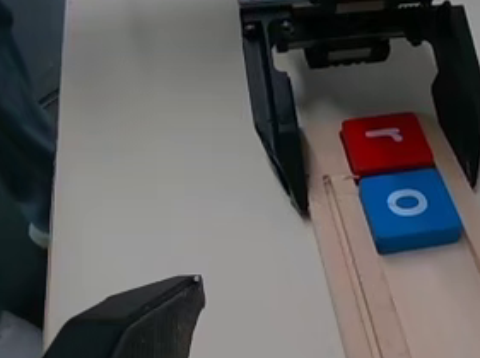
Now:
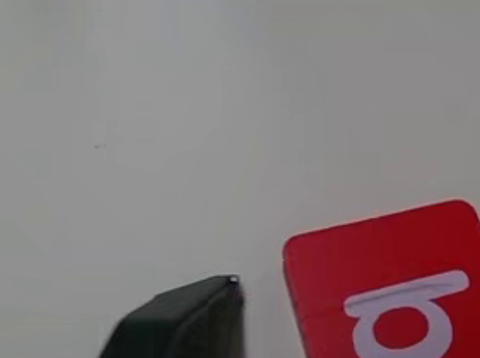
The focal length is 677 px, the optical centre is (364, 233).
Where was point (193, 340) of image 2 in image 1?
on the gripper
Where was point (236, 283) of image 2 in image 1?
on the gripper
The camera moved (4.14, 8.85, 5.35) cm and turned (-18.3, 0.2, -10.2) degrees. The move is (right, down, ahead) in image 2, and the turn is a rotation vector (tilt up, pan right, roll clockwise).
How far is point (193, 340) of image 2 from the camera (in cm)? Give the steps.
Same point in image 1: it moves with the camera, so can't triangulate
Depth ≈ 8.0 cm
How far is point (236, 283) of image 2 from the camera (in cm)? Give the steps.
Same point in image 1: it moves with the camera, so can't triangulate
Depth ≈ 10.6 cm
